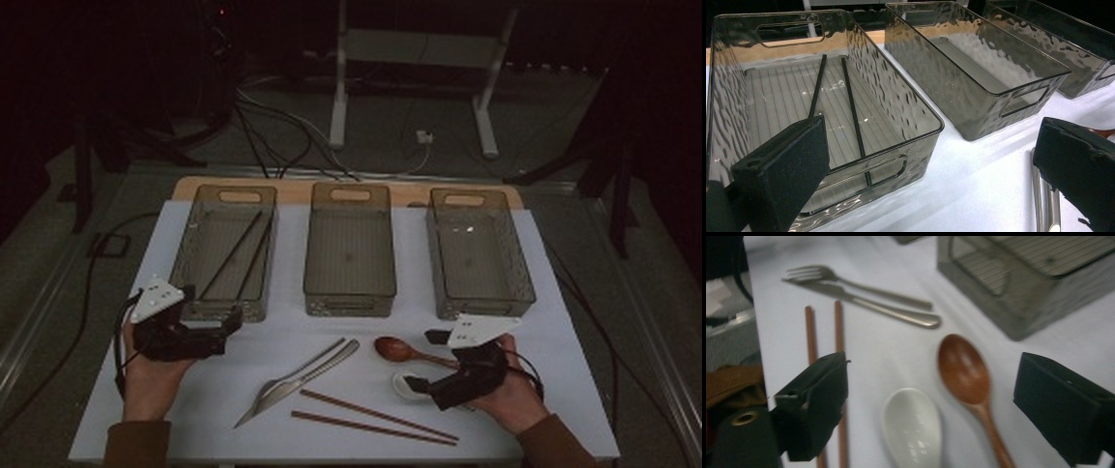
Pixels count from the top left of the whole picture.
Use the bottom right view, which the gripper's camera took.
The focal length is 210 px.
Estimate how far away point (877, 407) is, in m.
0.179
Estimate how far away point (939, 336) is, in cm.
21.5
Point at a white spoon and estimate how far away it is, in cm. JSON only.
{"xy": [911, 426], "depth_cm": 15.7}
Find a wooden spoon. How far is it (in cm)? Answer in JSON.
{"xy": [968, 376], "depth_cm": 17.1}
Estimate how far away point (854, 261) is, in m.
0.300
